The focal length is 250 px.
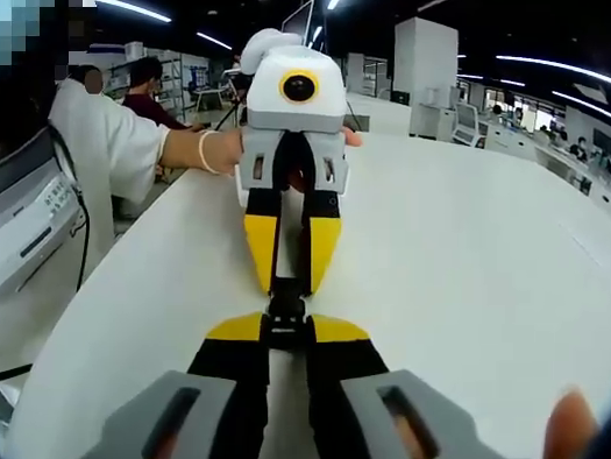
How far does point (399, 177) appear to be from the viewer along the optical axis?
1.135ft

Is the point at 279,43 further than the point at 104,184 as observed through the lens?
No

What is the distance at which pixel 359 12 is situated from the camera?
336.0 cm

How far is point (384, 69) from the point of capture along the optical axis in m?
4.52

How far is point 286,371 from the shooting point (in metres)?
0.11

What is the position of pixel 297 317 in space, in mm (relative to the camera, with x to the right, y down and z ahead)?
(-4, 50, 133)

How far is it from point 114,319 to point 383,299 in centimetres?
18.3

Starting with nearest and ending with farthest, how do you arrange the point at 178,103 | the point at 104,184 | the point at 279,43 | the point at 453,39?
the point at 279,43 < the point at 104,184 < the point at 453,39 < the point at 178,103

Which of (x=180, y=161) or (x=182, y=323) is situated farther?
(x=180, y=161)

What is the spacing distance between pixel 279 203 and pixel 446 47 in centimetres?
536.0

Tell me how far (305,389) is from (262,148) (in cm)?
16.6

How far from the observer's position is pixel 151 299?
0.462ft

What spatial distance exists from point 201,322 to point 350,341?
9.3 centimetres

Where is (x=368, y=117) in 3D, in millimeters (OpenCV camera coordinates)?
(553, -950, 1902)

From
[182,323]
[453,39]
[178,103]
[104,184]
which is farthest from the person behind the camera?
[178,103]

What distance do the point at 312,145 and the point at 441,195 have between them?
217 millimetres

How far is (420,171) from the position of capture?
14.90 inches

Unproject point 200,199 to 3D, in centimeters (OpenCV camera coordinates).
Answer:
(-12.2, -3.3, 26.6)

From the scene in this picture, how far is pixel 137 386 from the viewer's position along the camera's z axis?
0.09 m

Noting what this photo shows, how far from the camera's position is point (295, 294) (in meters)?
0.15

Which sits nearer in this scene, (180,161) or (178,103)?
(180,161)

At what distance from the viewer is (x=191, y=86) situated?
4.93 metres

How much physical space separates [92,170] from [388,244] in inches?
14.29
